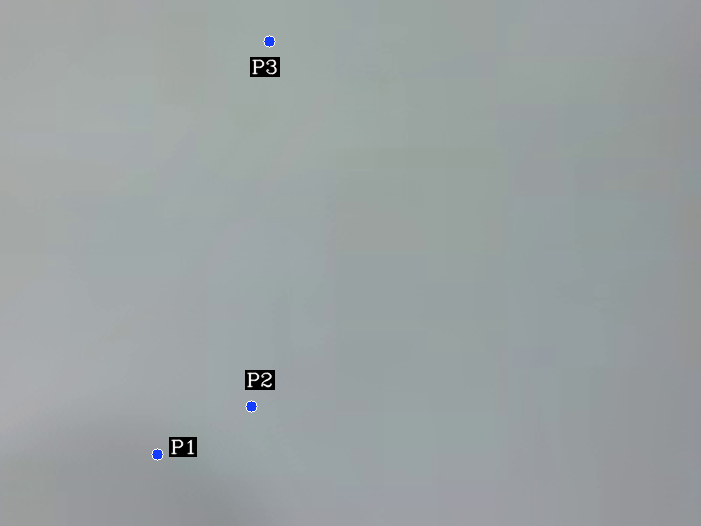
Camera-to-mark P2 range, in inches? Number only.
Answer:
15.4
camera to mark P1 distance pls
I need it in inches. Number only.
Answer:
15.1
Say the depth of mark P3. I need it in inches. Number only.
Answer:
17.1
